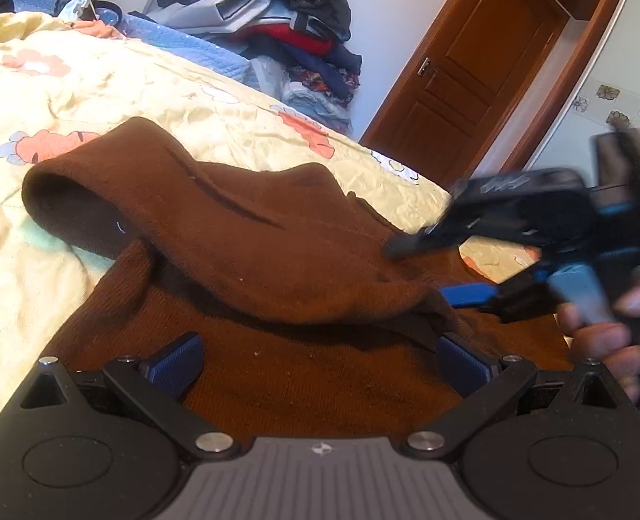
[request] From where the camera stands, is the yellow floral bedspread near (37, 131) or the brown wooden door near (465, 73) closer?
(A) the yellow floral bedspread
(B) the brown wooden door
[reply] A
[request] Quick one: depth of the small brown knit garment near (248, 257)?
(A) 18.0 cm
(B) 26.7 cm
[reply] A
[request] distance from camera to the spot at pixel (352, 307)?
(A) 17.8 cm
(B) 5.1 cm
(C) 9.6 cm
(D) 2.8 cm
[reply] A
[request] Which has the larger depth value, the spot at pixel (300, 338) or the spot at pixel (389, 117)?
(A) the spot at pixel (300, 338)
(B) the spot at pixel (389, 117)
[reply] B
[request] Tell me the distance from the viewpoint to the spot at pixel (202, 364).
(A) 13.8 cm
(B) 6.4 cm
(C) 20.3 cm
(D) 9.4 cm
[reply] A
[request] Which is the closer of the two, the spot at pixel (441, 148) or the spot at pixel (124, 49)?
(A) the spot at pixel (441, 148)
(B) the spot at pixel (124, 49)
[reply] B
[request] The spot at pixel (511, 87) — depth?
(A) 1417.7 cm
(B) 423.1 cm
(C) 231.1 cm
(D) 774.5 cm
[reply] C
